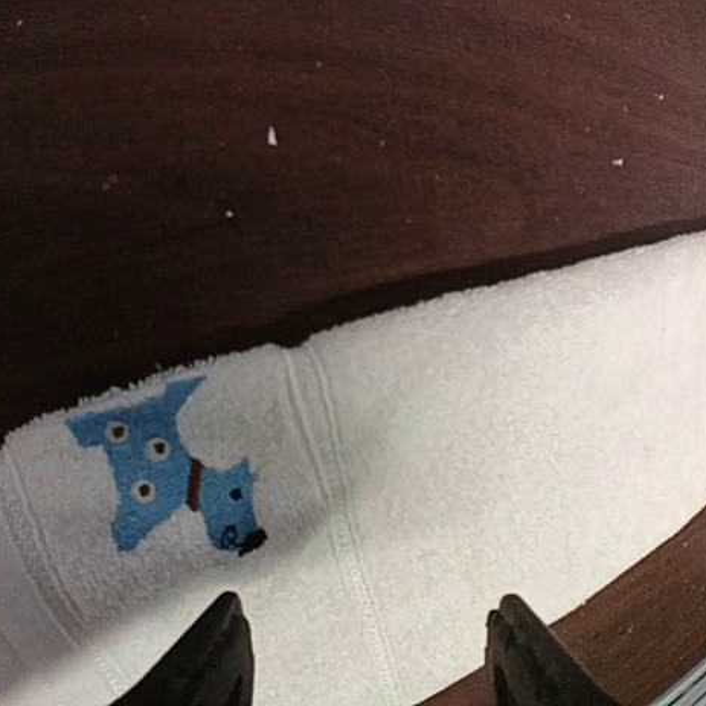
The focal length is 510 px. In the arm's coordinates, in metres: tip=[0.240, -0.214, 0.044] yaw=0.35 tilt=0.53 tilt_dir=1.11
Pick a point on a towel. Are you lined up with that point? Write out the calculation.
Towel: pixel (450, 453)
Going straight down, the gripper lands at: (320, 560)
Gap right in the image: about 0.036 m
Gap up in the image: about 0.024 m
Image right, in the arm's axes = (cos(yaw), sin(yaw)) = (cos(0.35), sin(0.35)) = (0.939, 0.343)
Image up, in the arm's axes = (-sin(yaw), cos(yaw)) = (-0.343, 0.939)
Move = gap right * image right + gap up * image up = 0.036 * (0.939, 0.343) + 0.024 * (-0.343, 0.939) = (0.026, 0.035) m
New position = tip + move = (0.240, -0.214) + (0.026, 0.035) = (0.266, -0.179) m
Length of the move = sqrt(0.026^2 + 0.035^2) = 0.044 m
Lined up (within 0.02 m)? 0.044 >= 0.02, so no
